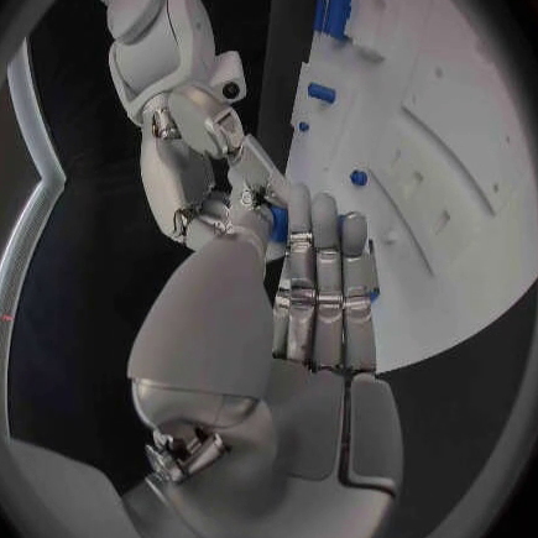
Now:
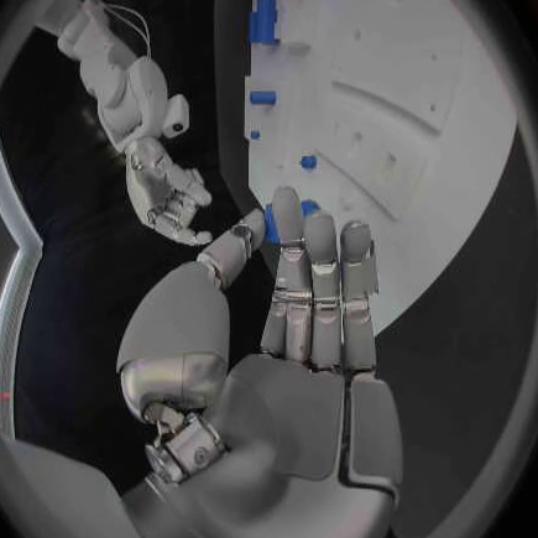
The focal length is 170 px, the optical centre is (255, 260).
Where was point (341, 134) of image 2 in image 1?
[401, 166]
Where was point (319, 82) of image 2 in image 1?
[387, 100]
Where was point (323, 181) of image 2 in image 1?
[370, 203]
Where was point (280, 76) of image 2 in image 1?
[342, 76]
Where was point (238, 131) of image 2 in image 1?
[283, 116]
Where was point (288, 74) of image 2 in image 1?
[353, 78]
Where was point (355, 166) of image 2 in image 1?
[407, 204]
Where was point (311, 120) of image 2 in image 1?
[369, 136]
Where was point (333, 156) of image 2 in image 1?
[386, 184]
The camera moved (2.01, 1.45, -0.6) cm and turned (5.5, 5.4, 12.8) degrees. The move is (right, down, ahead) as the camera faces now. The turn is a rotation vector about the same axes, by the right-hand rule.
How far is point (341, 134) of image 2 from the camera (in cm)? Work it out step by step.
In image 1: (401, 166)
Lens distortion: too large to triangulate
Depth by eye ≈ 13.5 cm
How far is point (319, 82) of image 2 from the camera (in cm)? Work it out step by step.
In image 1: (387, 100)
Lens distortion: too large to triangulate
Depth by eye ≈ 13.9 cm
